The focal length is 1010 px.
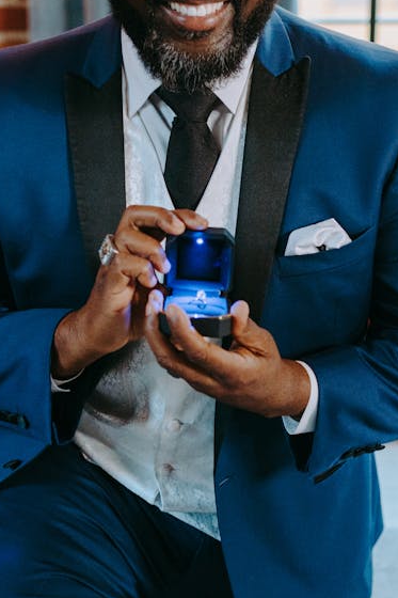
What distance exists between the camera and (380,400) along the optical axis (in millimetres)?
1119

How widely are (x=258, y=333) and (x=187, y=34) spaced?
369 millimetres

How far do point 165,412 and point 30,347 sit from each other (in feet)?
0.62

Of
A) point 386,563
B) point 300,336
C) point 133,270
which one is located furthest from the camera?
point 386,563

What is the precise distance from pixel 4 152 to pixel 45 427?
0.33 m

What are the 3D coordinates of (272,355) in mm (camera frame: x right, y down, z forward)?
(75, 58, 1035)

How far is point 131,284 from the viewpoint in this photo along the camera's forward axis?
1.03 meters

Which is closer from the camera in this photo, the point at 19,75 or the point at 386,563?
the point at 19,75

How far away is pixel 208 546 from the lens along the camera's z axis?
1.26m

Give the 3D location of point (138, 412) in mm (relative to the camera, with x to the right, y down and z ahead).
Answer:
(-75, 139, 1232)

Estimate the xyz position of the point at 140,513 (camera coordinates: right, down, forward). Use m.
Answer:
(-0.07, 0.27, 1.26)

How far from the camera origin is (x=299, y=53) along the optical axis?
1216 mm

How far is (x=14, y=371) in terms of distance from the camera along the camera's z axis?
1.13 meters

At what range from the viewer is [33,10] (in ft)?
8.31

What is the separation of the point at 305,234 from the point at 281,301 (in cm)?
8

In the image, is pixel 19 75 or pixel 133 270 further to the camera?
pixel 19 75

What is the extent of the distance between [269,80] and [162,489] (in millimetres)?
502

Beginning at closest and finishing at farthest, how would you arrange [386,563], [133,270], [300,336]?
[133,270]
[300,336]
[386,563]

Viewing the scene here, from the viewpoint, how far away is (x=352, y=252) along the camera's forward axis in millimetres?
1162

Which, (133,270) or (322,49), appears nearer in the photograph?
(133,270)

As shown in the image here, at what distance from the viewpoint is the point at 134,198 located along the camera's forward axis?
3.95 feet

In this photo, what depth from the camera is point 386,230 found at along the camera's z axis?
3.91 feet

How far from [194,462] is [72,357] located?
8.9 inches
